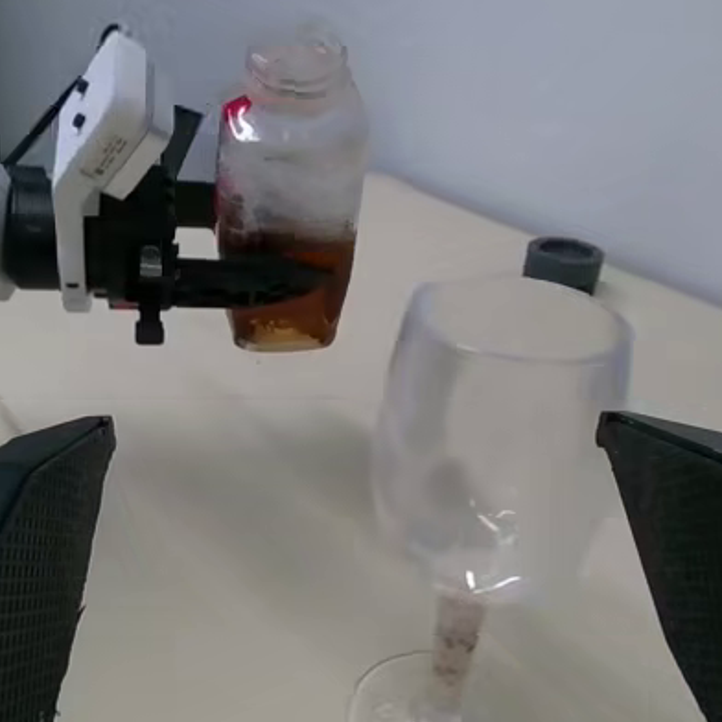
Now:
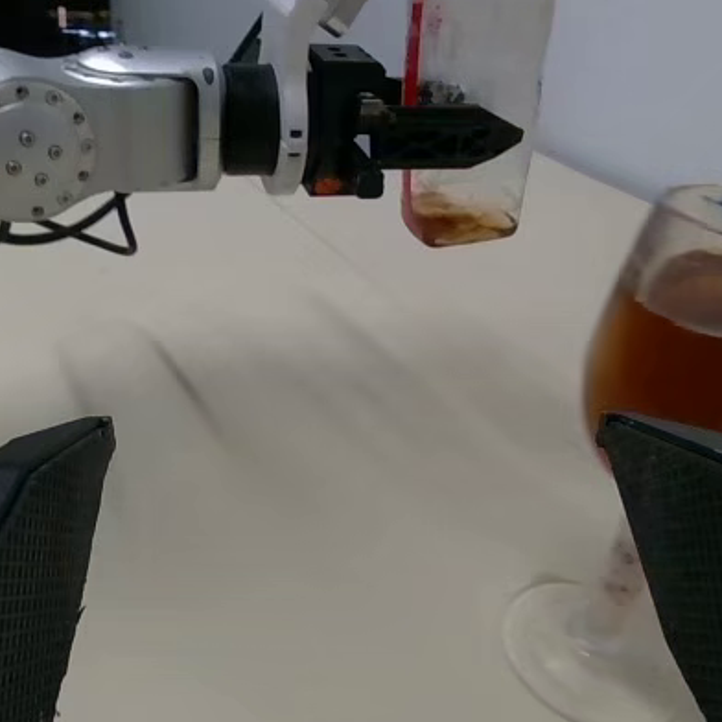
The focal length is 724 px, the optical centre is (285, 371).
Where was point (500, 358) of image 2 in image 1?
[357, 409]
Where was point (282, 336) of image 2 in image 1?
[137, 412]
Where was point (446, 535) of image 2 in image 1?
[295, 619]
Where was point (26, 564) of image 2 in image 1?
on the gripper
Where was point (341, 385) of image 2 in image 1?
[195, 462]
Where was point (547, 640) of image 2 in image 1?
out of view
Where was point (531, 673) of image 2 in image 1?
out of view
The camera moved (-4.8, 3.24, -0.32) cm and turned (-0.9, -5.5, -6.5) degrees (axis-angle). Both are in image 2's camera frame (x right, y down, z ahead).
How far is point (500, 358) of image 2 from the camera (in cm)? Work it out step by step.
Same point in image 1: (357, 409)
Lens distortion: small
With the camera's turn undone = (357, 409) rotated by (0.9, 5.5, 6.5) degrees = (424, 410)
Shift in x = 424 - 500 = -76 px
Pixels from centre = 424 - 285 = 139 px
Depth = (focal length * move right - pixels from centre * move ahead) / shift = (724 * (-4.8) - 139 * (-0.32)) / (-76) = (-3475.2 - (-44.48)) / (-76) = -3430.72 / (-76) = 45.1 cm
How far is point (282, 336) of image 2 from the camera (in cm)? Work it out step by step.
Same point in image 1: (137, 412)
Lens distortion: small
With the camera's turn undone = (137, 412) rotated by (0.9, 5.5, 6.5) degrees = (205, 387)
Shift in x = 205 - 282 = -77 px
Pixels from centre = 205 - 285 = -80 px
Depth = (focal length * move right - pixels from centre * move ahead) / shift = (724 * (-4.8) - (-80) * (-0.32)) / (-77) = (-3475.2 - 25.6) / (-77) = -3500.8 / (-77) = 45.5 cm
